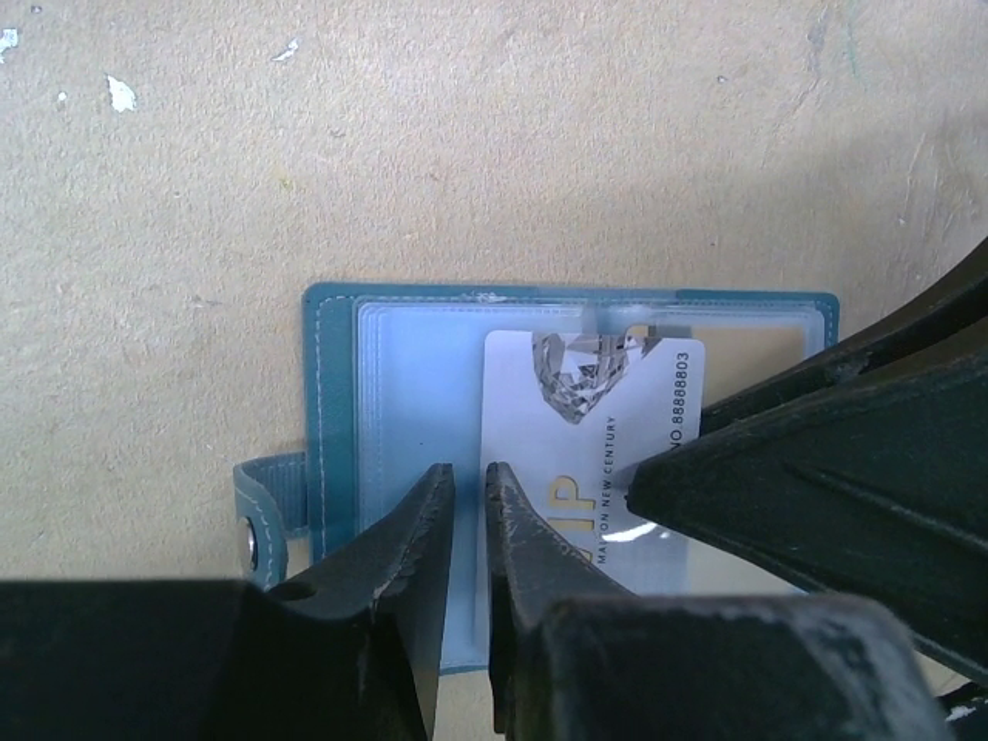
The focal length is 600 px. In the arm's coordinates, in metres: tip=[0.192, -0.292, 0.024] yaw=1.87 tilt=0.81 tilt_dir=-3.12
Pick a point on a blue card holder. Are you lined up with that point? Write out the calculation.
Blue card holder: at (392, 351)
Spot straight below the gripper: (465, 474)
Error right in the picture ≈ -0.018 m
Error up in the picture ≈ 0.031 m
Picture right, in the arm's axes = (cos(yaw), sin(yaw)) = (cos(1.87), sin(1.87)) = (-0.295, 0.956)
Picture up, in the arm's axes = (-sin(yaw), cos(yaw)) = (-0.956, -0.295)
Move = error right * picture right + error up * picture up = -0.018 * (-0.295, 0.956) + 0.031 * (-0.956, -0.295) = (-0.024, -0.026) m
Target = tip + move = (0.192, -0.292) + (-0.024, -0.026) = (0.168, -0.318) m
Length of the move = sqrt((-0.024)^2 + (-0.026)^2) = 0.035 m
Lined up (within 0.02 m)? 0.035 >= 0.02, so no
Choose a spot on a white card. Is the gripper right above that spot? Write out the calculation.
White card: at (581, 408)
Spot straight below the gripper: (465, 474)
Error right in the picture ≈ 0.028 m
Error up in the picture ≈ 0.016 m
Picture right, in the arm's axes = (cos(yaw), sin(yaw)) = (cos(1.87), sin(1.87)) = (-0.295, 0.956)
Picture up, in the arm's axes = (-sin(yaw), cos(yaw)) = (-0.956, -0.295)
Move = error right * picture right + error up * picture up = 0.028 * (-0.295, 0.956) + 0.016 * (-0.956, -0.295) = (-0.024, 0.022) m
Target = tip + move = (0.192, -0.292) + (-0.024, 0.022) = (0.168, -0.270) m
Length of the move = sqrt((-0.024)^2 + 0.022^2) = 0.033 m
Lined up (within 0.02 m)? 0.033 >= 0.02, so no
